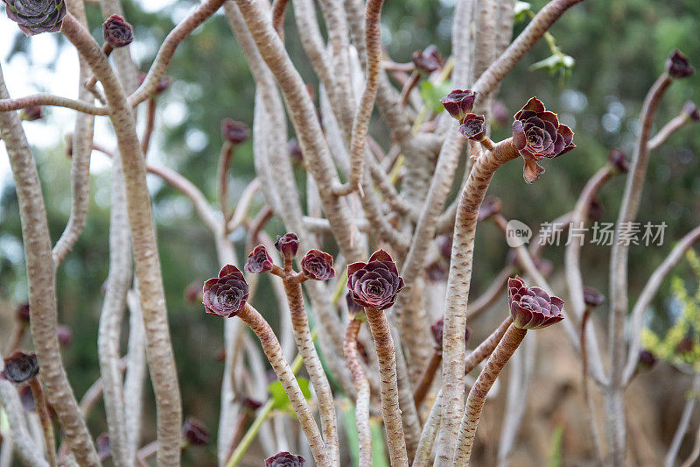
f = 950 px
Width across the small green leaf at column 283, row 395, please. Tell me briefly.

Somewhere near 0.06 m.

I'm about to grab the thick woody branch at column 142, row 245. How wide is it? Answer in a sentence.

I'd say 0.03 m.

What's the minimum gripper opening that fits around the dark red succulent rosette at column 539, row 137? Answer in a sentence.

I'd say 0.09 m.

